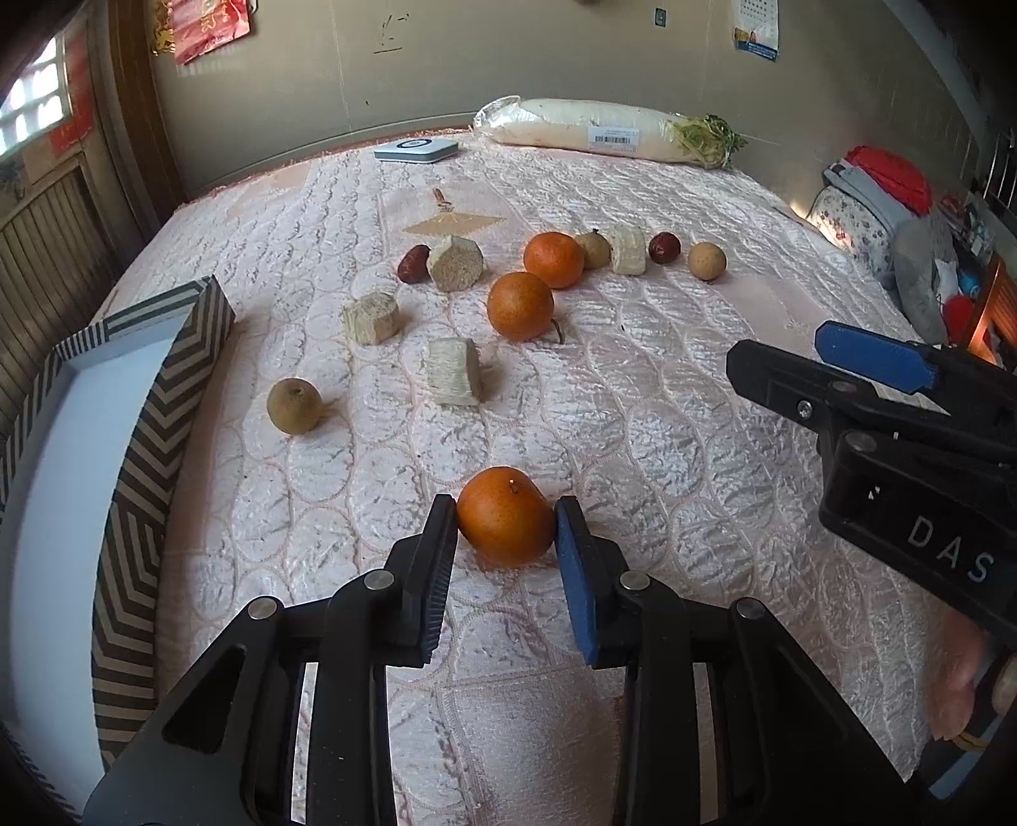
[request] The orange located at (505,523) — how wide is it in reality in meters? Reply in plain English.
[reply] About 0.025 meters, judging by the image.
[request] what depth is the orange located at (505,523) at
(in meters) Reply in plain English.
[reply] That's 0.105 meters.
